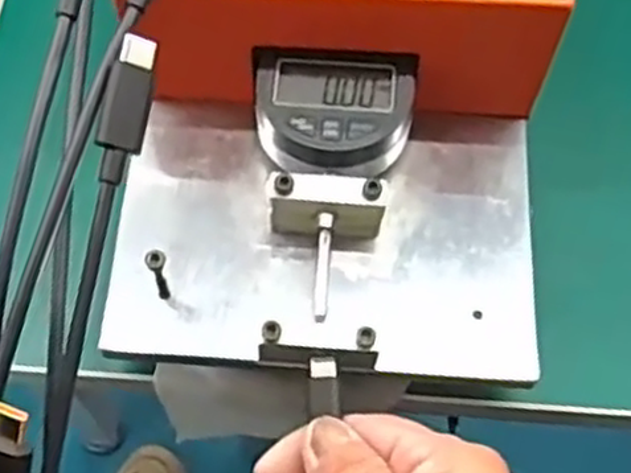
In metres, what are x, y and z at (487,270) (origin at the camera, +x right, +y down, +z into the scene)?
(0.061, 0.012, 0.330)

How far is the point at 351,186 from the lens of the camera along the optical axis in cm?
31.4

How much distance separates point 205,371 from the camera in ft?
1.10

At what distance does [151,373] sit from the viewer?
13.11 inches

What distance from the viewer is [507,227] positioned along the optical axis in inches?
13.25

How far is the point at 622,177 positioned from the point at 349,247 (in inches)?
5.04

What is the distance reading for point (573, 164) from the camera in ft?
1.28

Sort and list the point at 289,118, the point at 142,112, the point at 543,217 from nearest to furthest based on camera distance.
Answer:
the point at 142,112 < the point at 289,118 < the point at 543,217

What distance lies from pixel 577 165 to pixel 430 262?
9.8cm

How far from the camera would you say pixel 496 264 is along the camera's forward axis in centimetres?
33.1

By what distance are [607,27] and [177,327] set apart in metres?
0.25

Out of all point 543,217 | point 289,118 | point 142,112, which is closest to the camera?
point 142,112

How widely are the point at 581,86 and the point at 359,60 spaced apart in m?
0.13

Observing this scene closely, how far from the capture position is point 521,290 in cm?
32.7

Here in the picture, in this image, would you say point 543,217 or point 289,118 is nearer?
point 289,118

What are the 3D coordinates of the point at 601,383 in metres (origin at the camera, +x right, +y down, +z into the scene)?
(0.105, 0.055, 0.347)

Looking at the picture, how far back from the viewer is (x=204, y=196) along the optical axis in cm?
34.1

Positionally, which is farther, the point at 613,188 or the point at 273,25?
the point at 613,188

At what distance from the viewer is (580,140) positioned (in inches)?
15.67

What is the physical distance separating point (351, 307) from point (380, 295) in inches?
0.45

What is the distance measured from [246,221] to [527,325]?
10.5cm

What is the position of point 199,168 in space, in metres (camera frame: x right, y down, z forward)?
(-0.044, -0.026, 0.346)
